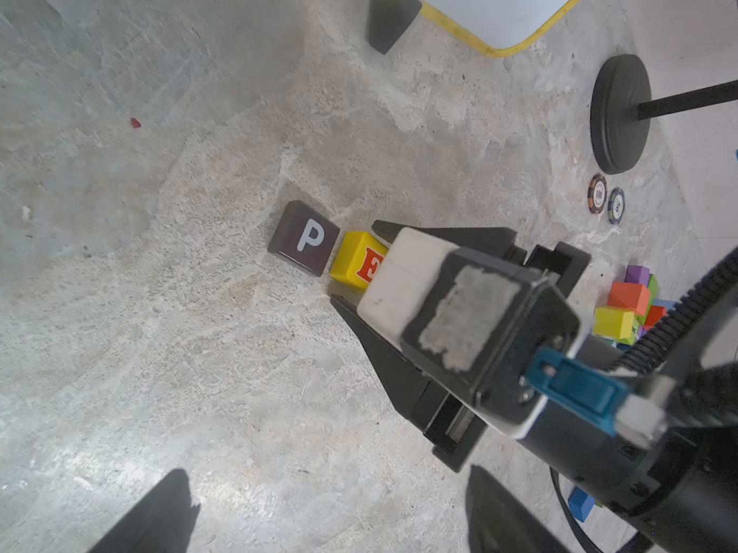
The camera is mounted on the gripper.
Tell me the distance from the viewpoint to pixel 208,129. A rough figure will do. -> 16 centimetres.
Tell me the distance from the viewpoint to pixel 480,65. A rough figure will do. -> 28 centimetres.
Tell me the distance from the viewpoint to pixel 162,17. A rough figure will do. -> 15 centimetres.
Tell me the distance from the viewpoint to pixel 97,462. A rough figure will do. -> 15 centimetres.
